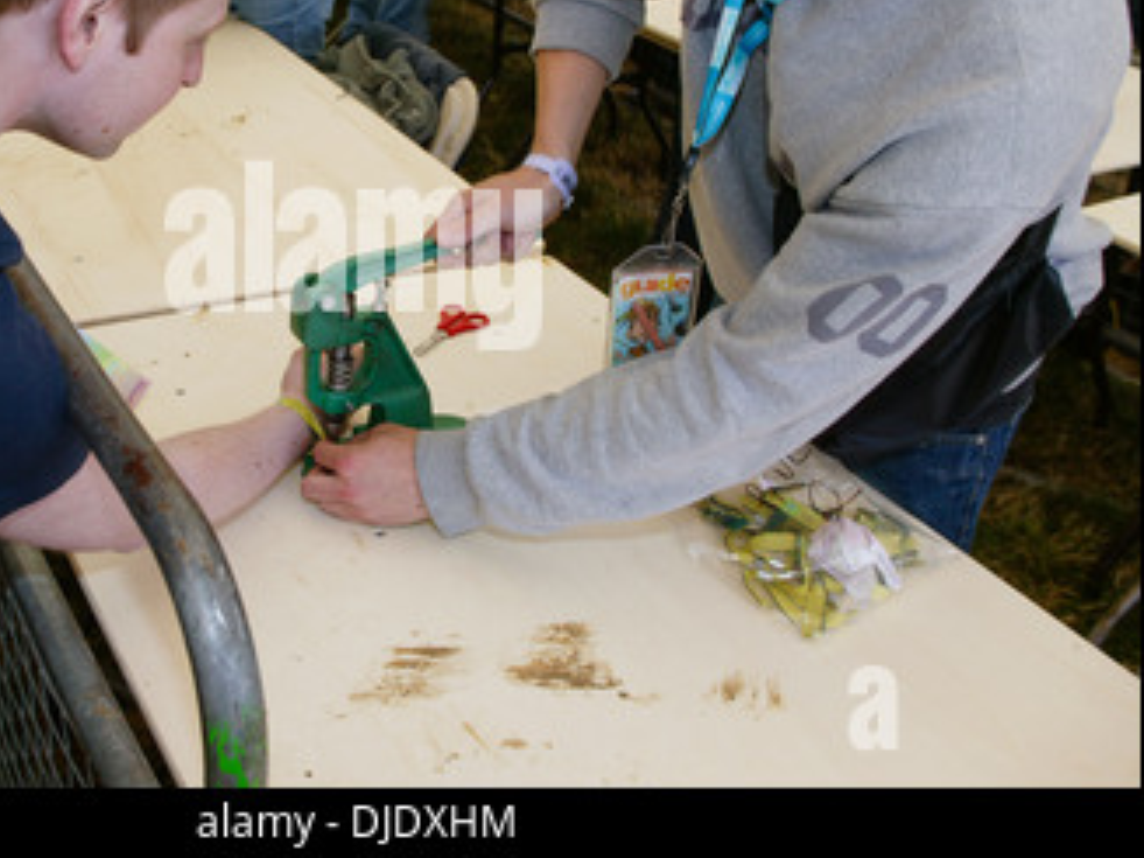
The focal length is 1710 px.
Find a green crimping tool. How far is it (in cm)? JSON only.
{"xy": [362, 344], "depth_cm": 146.1}
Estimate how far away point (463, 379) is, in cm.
159.1
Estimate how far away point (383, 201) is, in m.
1.952
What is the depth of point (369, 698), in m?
1.252
